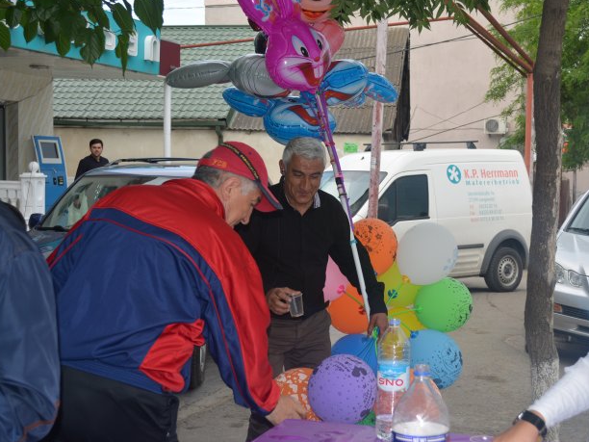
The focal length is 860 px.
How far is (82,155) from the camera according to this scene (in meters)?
26.8

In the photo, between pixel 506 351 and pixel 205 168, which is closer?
pixel 205 168

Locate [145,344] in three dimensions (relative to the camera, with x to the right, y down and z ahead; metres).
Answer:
(-0.48, 0.40, 2.79)

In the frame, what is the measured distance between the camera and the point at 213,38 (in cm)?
2892

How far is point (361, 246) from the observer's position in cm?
515

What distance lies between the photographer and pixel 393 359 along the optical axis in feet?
11.9

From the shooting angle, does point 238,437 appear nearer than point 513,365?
Yes

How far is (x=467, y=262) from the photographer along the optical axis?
13.3 metres

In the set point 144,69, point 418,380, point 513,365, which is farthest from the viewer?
point 144,69

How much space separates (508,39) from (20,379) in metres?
18.6

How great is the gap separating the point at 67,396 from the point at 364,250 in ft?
8.70

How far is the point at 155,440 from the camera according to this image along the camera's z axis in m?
2.89

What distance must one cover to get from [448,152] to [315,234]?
28.2 feet

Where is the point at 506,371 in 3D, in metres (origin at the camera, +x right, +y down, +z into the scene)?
(2.17, 1.54, 8.76)

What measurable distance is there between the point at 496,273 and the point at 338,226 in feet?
30.5

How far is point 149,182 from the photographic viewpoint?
795 cm

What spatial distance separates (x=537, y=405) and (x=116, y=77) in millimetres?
15001

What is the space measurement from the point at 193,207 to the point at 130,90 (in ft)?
82.8

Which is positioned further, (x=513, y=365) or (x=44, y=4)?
(x=513, y=365)

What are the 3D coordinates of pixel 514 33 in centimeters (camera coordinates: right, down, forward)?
(608, -519, 2365)

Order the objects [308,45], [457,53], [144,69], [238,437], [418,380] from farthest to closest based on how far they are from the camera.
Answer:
[457,53]
[144,69]
[238,437]
[308,45]
[418,380]

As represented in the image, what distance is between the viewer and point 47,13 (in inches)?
169

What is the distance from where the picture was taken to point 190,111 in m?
25.8
